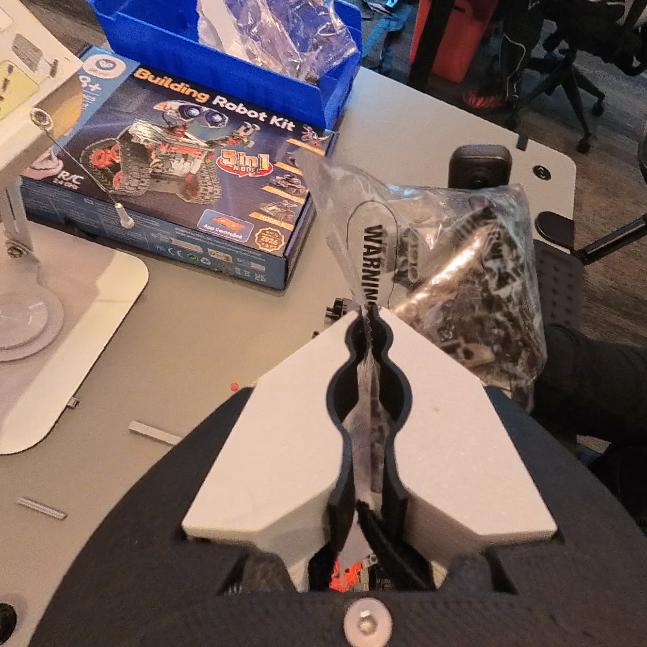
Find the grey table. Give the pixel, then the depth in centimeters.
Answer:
(208, 327), 44.8 centimeters

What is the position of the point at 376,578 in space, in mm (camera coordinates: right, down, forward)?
(50, 228, 325)

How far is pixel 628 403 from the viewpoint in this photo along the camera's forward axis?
0.367 meters

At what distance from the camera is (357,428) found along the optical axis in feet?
0.475

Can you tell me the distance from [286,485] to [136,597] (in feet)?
0.086

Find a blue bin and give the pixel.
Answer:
(187,36)

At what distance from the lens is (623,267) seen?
1.581 meters

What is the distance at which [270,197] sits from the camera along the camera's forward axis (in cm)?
46.8

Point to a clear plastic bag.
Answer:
[470, 261]

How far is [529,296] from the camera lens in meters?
0.165

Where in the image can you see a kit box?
(178, 171)

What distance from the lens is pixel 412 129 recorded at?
65.9 cm

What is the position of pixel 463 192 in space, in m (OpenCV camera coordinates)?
(0.062, -0.055, 0.165)

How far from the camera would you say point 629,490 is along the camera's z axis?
356 mm

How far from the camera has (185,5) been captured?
674 mm
